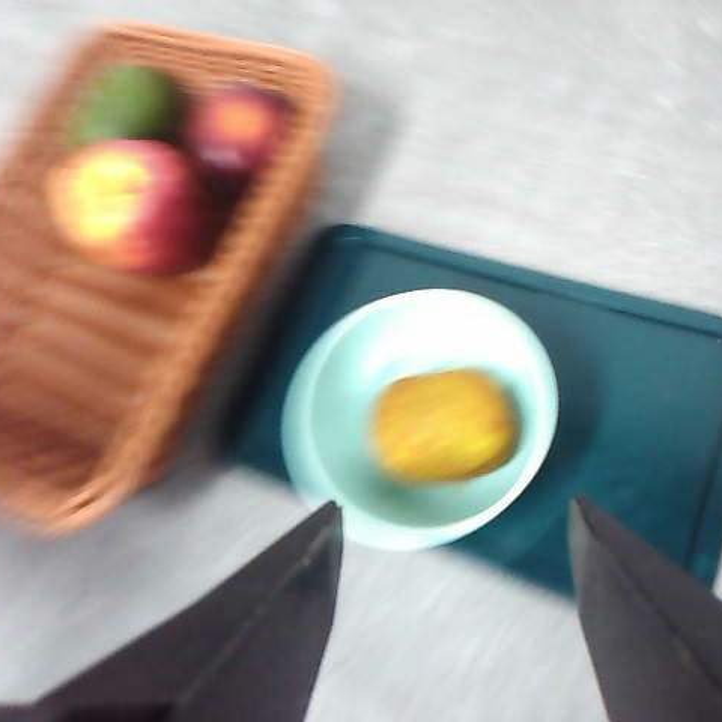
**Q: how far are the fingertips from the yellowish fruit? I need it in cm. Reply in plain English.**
That's about 37.4 centimeters.

